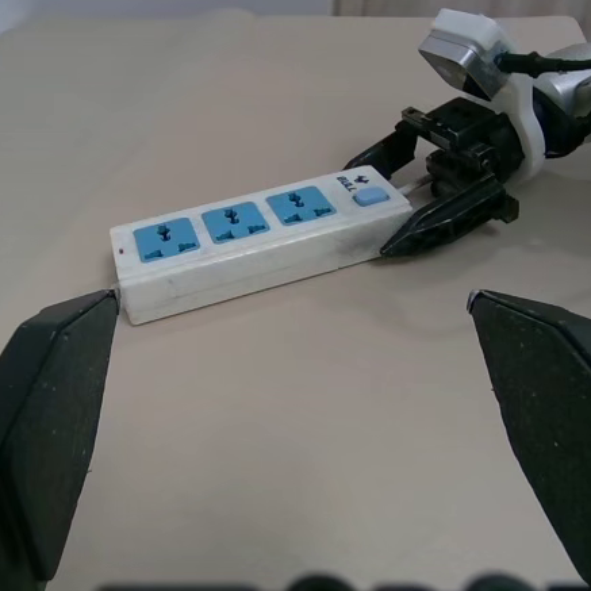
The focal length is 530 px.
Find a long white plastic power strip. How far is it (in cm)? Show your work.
Position in the image: (181, 260)
Opposite edges: (118, 277), (410, 205)
Apparent span = sqrt((410 - 118)^2 + (277 - 205)^2) = 301 px
Physical span ≈ 17.0 cm
Distance from the camera = focal length * physical span / apparent span = 530 * 17.0 / 301 = 29.9 cm
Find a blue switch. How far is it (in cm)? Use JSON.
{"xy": [365, 198], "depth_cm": 31.1}
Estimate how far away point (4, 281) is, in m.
0.325
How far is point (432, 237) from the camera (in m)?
0.298
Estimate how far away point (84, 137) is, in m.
0.489
